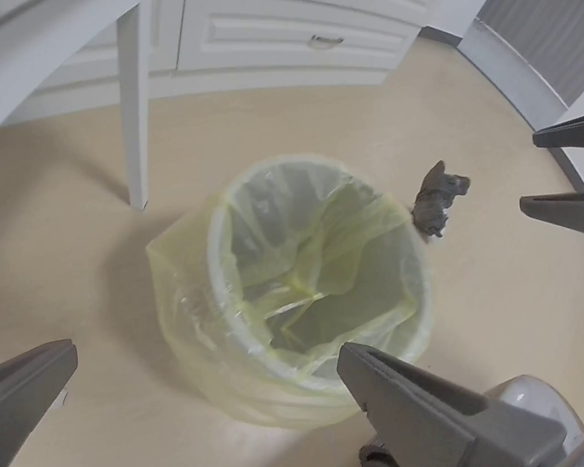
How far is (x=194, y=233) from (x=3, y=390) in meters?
0.203

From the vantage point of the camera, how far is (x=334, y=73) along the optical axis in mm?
837

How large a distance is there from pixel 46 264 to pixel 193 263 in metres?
0.314

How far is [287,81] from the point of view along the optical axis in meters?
0.767

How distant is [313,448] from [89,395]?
33.5cm

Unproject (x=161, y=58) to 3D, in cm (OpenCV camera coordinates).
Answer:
(-24.9, -36.1, 48.6)

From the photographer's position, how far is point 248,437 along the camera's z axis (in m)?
0.371

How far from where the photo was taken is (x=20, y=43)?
0.073 m

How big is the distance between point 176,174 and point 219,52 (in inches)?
11.80

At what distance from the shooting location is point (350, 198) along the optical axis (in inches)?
13.22

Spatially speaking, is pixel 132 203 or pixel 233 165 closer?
pixel 132 203

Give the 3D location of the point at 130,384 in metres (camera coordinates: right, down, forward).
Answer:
(-0.206, 0.216, 0.333)

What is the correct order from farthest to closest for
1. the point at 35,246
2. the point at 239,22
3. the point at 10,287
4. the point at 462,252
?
1. the point at 462,252
2. the point at 239,22
3. the point at 35,246
4. the point at 10,287

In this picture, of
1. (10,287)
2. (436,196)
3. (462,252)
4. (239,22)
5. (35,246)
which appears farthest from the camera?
(462,252)

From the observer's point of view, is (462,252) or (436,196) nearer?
(436,196)

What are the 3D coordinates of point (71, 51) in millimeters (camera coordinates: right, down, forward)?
(-123, -108, 116)

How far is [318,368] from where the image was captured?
22.4 cm

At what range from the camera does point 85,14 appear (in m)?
0.113

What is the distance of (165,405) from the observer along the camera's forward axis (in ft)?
1.123

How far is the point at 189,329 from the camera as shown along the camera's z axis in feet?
0.712

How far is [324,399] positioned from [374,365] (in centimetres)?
15.8

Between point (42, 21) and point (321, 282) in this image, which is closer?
point (42, 21)

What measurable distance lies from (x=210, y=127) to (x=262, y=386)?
551 millimetres
